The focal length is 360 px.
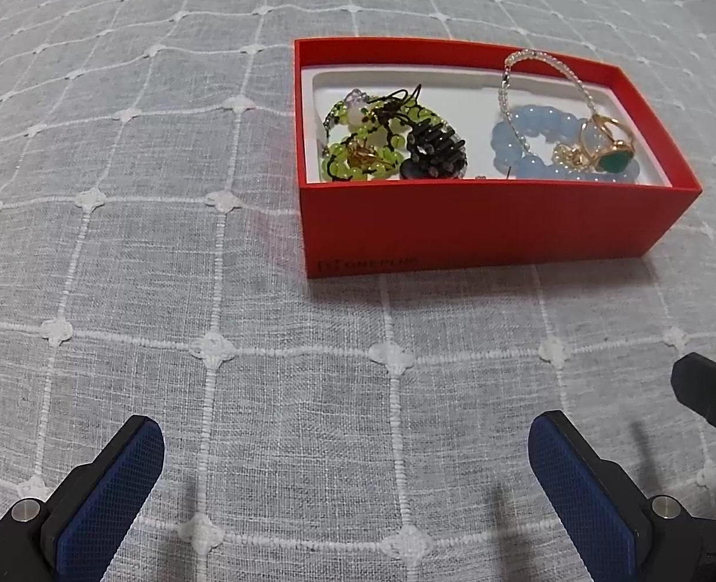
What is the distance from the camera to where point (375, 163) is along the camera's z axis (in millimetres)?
161

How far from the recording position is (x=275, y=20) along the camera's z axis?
26.6 centimetres

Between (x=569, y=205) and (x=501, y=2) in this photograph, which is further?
(x=501, y=2)

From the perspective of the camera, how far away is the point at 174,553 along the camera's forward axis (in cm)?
11.9

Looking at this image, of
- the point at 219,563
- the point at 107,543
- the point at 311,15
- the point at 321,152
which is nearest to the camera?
the point at 107,543

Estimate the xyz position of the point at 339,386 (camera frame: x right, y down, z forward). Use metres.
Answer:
(-0.007, 0.036, 0.154)

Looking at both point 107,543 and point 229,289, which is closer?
point 107,543

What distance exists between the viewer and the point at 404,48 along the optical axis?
0.576 ft

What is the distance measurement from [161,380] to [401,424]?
9.4 cm

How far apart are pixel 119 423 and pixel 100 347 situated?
34 mm

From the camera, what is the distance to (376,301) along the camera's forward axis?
0.564 feet

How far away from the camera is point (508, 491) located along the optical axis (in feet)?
0.452

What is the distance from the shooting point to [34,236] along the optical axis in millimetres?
170

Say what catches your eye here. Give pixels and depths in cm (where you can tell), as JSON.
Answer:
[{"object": "green stone", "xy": [614, 159], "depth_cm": 16.0}, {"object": "thin clear bead strand", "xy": [547, 59]}, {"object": "red box", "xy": [488, 228], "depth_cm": 15.8}, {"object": "green bead bracelet", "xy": [348, 143]}, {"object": "blue bead bracelet", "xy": [534, 141]}]

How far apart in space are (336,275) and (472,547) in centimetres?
12.3

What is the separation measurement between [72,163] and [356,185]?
7.12 inches

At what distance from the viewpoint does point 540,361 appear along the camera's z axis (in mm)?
163

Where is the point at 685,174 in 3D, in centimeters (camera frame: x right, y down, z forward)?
(15.6, -5.4, 14.7)
